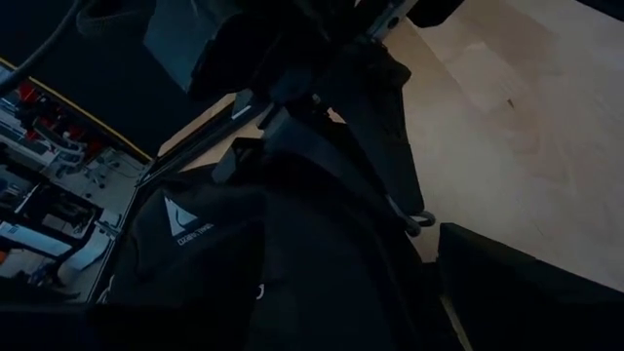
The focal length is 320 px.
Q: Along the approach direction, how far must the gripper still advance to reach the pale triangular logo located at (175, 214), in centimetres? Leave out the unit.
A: 11.6
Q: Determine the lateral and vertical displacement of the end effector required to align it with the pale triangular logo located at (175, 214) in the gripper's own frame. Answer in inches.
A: 4.5 left and 2.0 down
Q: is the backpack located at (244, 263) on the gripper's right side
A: Nope.
